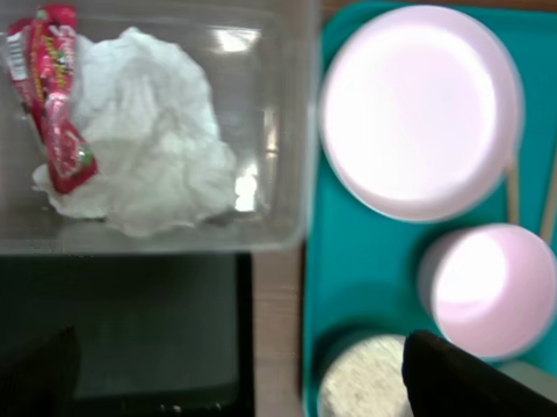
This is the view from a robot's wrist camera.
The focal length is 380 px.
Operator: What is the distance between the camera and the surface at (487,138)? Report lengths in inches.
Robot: 14.6
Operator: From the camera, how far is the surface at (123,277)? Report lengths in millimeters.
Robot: 323
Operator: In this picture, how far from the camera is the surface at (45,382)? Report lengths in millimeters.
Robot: 75
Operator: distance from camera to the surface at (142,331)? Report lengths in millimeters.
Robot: 332
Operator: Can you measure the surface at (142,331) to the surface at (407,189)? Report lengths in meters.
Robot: 0.278
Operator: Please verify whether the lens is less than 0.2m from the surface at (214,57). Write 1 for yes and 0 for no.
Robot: 0
